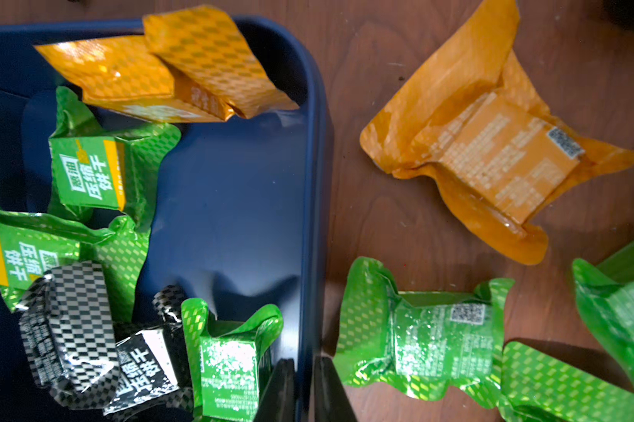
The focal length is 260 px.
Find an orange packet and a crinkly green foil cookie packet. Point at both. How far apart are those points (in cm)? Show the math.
Orange packet: pixel (467, 127), depth ~ 10.3 cm
Crinkly green foil cookie packet: pixel (572, 418), depth ~ 11.4 cm
Difference in the image plane ~ 12.7 cm
Depth difference = 11.4 - 10.3 = 1.1 cm
Total distance = sqrt(difference in the image plane**2 + depth difference**2) = sqrt(12.7**2 + 1.1**2) = 12.7 cm
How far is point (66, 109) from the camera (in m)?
0.123
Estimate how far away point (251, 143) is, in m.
0.130
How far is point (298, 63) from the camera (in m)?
0.084
